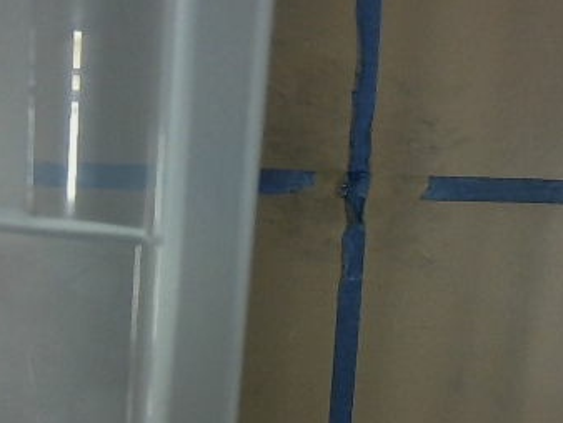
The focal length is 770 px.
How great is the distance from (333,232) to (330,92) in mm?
57

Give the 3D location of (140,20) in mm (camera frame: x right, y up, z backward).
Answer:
(-53, 72, -297)

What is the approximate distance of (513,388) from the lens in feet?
1.097

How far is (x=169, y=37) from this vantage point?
11.75 inches

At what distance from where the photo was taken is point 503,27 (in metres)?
0.302

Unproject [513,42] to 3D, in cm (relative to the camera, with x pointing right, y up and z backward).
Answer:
(9.2, 6.7, -30.3)

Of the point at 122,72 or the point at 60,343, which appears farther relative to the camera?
the point at 60,343

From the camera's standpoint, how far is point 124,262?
12.43 inches

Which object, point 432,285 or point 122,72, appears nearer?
point 122,72

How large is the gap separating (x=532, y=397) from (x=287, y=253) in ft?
0.421

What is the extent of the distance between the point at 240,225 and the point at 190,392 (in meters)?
0.076

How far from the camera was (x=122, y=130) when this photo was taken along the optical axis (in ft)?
1.001

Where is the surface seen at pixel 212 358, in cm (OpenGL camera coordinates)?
(-2.9, -6.3, -32.6)

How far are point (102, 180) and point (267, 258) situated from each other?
0.073 meters

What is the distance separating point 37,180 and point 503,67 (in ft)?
0.622

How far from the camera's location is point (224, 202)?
1.025 ft

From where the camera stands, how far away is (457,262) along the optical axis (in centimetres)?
32.1

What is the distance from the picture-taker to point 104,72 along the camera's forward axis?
300 mm

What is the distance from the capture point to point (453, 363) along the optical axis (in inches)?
13.02

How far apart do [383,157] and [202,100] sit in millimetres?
76

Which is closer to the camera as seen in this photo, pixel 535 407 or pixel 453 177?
pixel 453 177
